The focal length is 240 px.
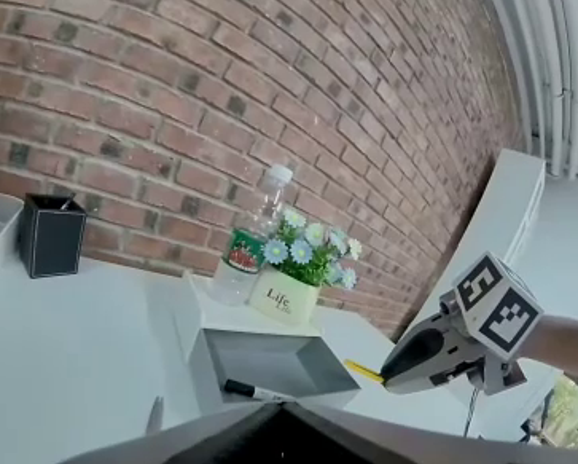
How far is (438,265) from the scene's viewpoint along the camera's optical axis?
1.297 meters

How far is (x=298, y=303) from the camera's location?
38.3 centimetres

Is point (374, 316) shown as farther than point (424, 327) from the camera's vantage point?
Yes

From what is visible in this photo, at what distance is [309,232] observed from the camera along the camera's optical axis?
37.7 cm

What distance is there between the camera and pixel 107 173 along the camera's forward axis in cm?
40.0

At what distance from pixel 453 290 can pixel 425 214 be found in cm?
89.6

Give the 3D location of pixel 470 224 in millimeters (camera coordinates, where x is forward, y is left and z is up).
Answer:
(1182, -1006, 80)

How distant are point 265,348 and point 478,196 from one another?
159.2cm

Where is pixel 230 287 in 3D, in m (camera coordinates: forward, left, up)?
(0.355, 0.091, -0.085)

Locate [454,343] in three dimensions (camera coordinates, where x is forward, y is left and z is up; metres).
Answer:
(0.216, -0.185, -0.114)

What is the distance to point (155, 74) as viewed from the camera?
392mm

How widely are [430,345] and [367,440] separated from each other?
26.1cm

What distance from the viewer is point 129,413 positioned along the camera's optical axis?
0.171 meters

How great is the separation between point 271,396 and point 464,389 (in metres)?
1.212

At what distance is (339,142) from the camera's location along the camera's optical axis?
663mm

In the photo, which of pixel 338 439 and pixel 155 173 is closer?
pixel 338 439

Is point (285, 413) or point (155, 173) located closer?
point (285, 413)

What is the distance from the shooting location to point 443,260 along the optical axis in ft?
4.314

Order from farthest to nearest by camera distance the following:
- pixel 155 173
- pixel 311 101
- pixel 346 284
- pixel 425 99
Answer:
pixel 425 99 > pixel 311 101 > pixel 155 173 > pixel 346 284

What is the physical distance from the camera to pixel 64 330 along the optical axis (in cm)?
22.0

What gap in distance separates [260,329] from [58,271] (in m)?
0.362

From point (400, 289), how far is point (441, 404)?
2.314 feet

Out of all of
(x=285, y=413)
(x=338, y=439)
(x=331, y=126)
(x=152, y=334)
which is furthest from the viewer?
(x=331, y=126)
